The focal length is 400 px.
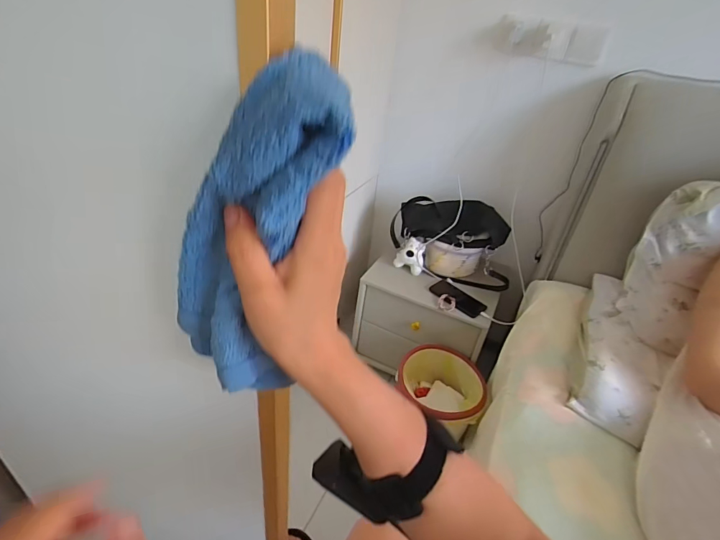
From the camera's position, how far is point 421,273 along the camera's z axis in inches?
50.91

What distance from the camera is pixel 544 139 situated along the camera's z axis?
3.776 feet

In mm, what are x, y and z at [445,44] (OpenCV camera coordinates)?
(228, -605, 1075)

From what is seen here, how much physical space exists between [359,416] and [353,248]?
4.238ft

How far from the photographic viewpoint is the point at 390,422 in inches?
10.49

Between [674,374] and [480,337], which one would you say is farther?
[480,337]

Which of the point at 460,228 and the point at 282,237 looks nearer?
the point at 282,237

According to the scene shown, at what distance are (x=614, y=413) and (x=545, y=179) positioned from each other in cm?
66.2

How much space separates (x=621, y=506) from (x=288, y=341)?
74.1cm

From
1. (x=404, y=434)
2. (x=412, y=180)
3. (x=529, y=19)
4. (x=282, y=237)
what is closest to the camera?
(x=282, y=237)

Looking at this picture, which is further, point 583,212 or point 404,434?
point 583,212

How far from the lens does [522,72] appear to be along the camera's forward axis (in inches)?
39.82

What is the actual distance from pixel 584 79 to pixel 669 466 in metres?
0.91

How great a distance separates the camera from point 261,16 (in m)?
0.18

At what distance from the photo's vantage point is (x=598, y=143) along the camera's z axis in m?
1.02

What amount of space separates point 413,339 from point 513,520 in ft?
3.21

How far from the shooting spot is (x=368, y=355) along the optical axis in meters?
1.37

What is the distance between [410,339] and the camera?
4.153 ft

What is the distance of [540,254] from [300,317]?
3.871ft

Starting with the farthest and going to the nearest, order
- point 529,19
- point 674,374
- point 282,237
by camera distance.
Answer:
point 529,19, point 674,374, point 282,237

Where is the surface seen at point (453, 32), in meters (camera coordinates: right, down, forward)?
(0.246, -0.624, 1.056)

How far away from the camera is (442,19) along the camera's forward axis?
1057 millimetres

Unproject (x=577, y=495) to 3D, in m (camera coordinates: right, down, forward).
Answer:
(0.366, 0.379, 0.676)
